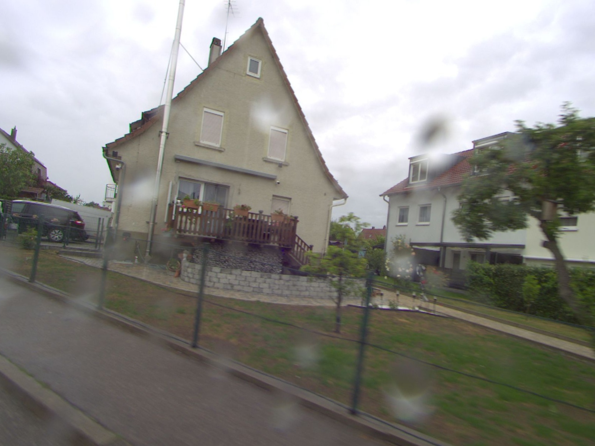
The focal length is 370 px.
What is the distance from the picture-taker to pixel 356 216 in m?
6.91

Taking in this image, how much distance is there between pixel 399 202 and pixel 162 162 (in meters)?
16.9

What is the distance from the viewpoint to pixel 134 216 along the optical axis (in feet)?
43.1

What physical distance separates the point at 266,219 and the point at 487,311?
869 centimetres

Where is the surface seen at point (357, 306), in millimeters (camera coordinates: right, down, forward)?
(1542, 2078, 9402)

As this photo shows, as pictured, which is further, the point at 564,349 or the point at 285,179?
the point at 285,179

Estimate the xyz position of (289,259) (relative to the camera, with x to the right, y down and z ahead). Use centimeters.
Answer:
(-32, 132, 1397)

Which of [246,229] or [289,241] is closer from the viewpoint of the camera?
[246,229]

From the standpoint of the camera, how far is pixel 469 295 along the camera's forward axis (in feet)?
50.9

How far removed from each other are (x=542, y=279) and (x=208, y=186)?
40.5ft

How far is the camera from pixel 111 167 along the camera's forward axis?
15.7 m

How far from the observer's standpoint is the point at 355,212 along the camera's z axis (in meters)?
6.62

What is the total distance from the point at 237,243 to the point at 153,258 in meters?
3.16

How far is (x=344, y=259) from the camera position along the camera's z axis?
6.30 metres

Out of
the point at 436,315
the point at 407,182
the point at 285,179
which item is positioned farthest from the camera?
the point at 407,182

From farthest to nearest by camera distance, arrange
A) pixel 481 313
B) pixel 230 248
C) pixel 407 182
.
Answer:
pixel 407 182, pixel 230 248, pixel 481 313

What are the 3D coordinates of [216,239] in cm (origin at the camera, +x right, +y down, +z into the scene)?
(-254, 50, 1163)

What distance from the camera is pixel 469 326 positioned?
28.4 feet

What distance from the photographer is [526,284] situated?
12.7m

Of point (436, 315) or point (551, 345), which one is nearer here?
point (551, 345)

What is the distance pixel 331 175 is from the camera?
52.9ft

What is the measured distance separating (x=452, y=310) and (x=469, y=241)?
21.1 ft

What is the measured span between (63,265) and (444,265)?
15.5 meters
